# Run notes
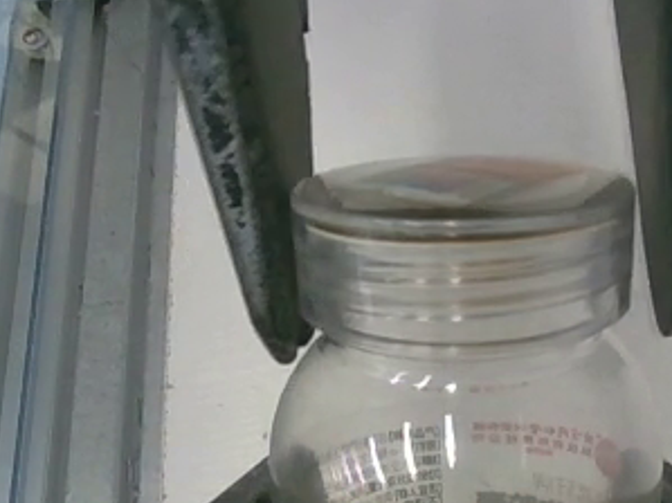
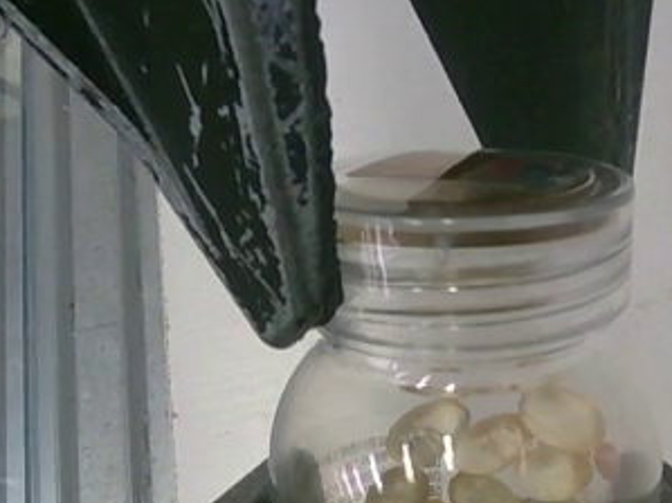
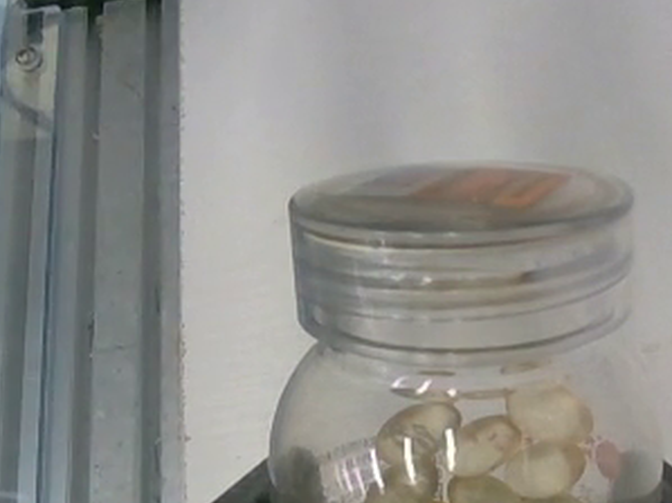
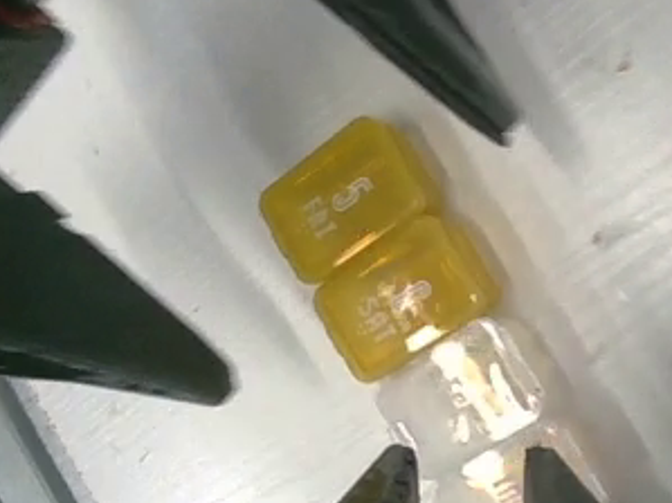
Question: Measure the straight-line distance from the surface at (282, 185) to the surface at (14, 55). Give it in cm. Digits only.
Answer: 6.9

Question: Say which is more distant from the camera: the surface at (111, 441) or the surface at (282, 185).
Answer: surface at (111, 441)

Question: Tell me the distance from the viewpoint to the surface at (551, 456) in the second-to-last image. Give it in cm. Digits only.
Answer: 8.8

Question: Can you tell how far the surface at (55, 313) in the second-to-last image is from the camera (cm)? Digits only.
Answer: 40.3

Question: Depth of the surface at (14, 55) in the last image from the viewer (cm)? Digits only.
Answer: 19.2

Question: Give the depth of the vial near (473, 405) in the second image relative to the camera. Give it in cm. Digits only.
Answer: 9.1

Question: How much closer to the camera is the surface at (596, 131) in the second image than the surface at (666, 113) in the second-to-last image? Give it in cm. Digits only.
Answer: 26.2

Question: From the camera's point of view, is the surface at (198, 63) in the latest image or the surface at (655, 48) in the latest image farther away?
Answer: surface at (198, 63) in the latest image

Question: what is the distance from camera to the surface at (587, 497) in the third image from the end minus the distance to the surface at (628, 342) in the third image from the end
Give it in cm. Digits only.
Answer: -22.1

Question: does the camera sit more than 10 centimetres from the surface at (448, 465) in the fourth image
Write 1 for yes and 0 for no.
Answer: 1

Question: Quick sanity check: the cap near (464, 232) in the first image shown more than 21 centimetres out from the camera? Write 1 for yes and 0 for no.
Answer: 0

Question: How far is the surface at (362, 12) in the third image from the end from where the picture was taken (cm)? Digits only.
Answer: 40.2

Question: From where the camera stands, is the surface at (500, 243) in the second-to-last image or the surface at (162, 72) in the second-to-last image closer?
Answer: surface at (500, 243) in the second-to-last image

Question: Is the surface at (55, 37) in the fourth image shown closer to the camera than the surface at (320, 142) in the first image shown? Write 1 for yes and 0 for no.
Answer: 1

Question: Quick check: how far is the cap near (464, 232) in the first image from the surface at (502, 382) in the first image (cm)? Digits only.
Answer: 1.8

